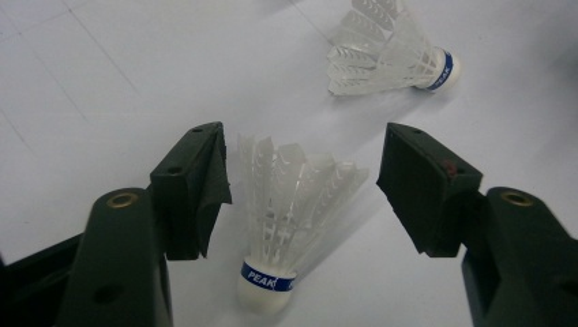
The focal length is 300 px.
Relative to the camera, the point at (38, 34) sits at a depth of 0.174 m.
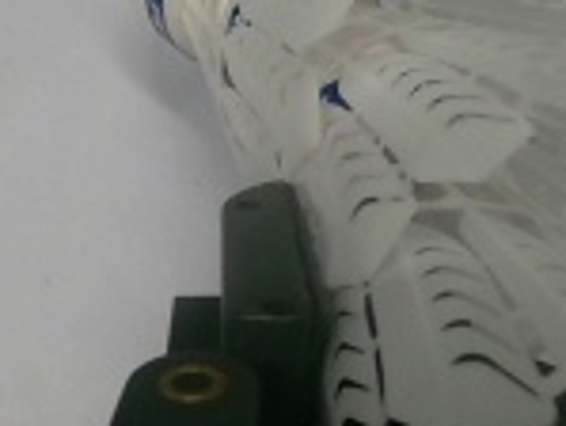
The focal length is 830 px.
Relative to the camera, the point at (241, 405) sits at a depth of 0.069 m.
